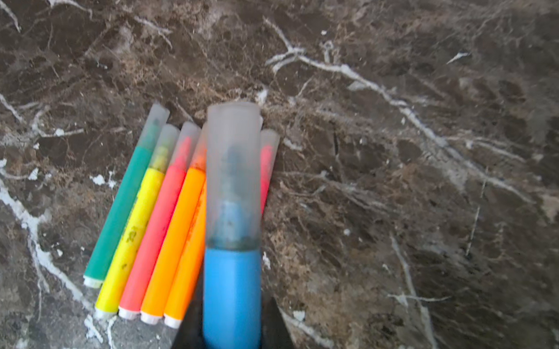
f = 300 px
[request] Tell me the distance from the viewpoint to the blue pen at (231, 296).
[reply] It's about 3.0 in away.
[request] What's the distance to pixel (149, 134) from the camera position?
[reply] Approximately 8.9 in.
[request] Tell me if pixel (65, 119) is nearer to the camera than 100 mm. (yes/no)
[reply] No.
